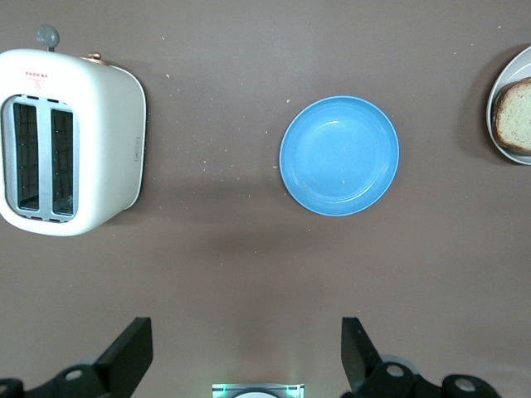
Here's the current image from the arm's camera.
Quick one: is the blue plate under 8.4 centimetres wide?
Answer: no
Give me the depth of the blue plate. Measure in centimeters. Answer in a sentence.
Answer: The distance from the camera to the blue plate is 54.6 centimetres.
